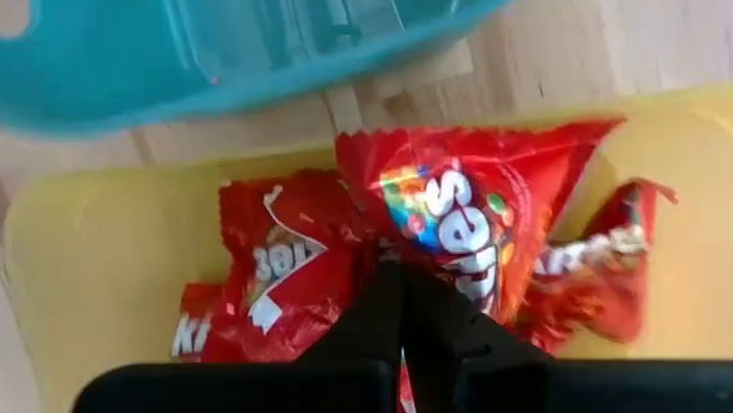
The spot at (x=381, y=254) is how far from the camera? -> approx. 4.5 inches
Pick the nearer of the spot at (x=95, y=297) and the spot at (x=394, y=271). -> the spot at (x=394, y=271)
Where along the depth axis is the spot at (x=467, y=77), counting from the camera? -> approx. 5.6 inches
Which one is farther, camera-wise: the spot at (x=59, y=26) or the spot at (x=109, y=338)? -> the spot at (x=109, y=338)
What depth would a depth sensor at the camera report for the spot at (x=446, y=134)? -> approx. 3.9 inches
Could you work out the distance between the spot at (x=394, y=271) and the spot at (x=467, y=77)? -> approx. 3.3 inches
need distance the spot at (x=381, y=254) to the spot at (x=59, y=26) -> approx. 4.3 inches
